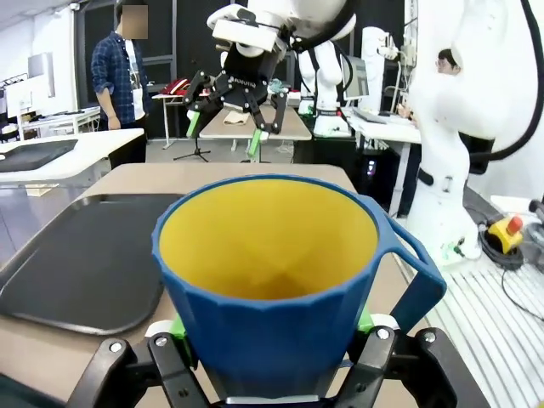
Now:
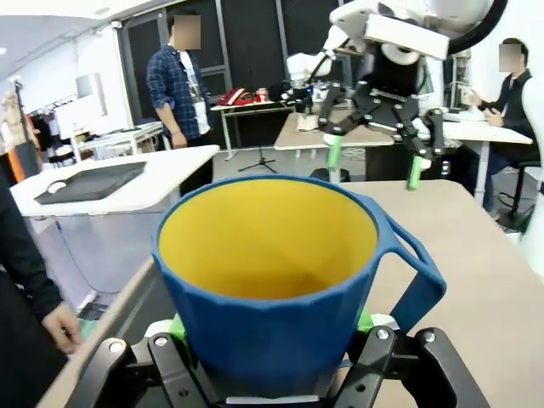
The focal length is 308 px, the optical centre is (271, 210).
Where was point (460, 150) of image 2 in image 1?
[385, 152]
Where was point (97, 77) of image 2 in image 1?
[49, 58]
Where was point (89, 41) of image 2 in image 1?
[47, 20]
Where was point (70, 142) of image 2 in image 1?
[16, 121]
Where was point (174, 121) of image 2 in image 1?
[111, 106]
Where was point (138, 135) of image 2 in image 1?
[81, 118]
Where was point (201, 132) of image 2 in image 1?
[135, 117]
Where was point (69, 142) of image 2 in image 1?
[15, 121]
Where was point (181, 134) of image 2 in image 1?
[116, 119]
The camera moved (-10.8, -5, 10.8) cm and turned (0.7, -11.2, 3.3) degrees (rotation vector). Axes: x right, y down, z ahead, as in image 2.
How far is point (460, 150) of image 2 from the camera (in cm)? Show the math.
Same point in image 1: (385, 152)
Lens distortion: too large to triangulate
Depth ≈ 201.6 cm
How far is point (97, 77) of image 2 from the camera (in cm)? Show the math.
Same point in image 1: (49, 58)
Lens distortion: too large to triangulate
Depth ≈ 424.3 cm
